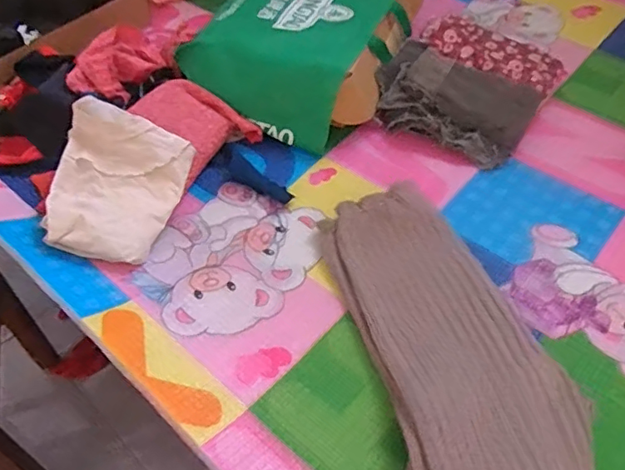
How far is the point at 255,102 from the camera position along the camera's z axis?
898 millimetres

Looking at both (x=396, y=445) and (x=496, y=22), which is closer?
(x=396, y=445)

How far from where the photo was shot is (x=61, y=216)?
70.8 centimetres

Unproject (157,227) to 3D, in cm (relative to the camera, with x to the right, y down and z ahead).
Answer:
(-21.2, -1.1, 76.4)

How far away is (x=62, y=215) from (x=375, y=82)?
523 mm

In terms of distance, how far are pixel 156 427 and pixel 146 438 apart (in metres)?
0.030

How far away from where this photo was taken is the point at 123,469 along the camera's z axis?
1.100 metres

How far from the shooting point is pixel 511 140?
88.5 centimetres

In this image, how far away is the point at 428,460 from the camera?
1.730 feet

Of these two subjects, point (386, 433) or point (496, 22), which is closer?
point (386, 433)

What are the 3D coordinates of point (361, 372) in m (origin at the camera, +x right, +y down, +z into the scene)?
(0.057, 0.159, 0.648)

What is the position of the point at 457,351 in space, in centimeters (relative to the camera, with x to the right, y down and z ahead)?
(16.2, 13.0, 63.1)

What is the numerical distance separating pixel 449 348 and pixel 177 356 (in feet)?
1.012

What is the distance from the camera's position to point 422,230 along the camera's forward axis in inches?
28.92

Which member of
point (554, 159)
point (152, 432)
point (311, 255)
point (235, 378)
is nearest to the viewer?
point (235, 378)

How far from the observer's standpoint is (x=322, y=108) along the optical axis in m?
0.866

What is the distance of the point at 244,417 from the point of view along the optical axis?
0.599 m

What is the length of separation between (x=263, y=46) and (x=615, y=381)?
2.255 ft

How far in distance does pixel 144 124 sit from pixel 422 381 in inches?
19.83

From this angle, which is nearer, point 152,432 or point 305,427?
point 305,427

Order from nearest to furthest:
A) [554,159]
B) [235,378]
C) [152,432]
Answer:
[235,378] → [554,159] → [152,432]

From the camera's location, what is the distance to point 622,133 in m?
0.932

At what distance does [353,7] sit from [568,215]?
502 mm
